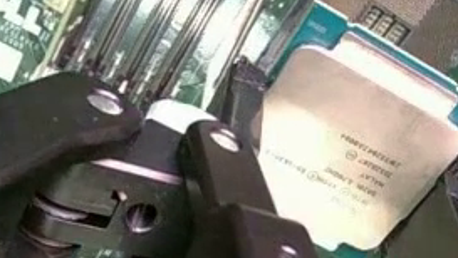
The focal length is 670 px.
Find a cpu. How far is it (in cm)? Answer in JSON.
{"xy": [363, 144], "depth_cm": 14.4}
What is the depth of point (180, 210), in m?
0.107
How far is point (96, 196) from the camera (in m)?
0.102
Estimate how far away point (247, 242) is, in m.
0.085
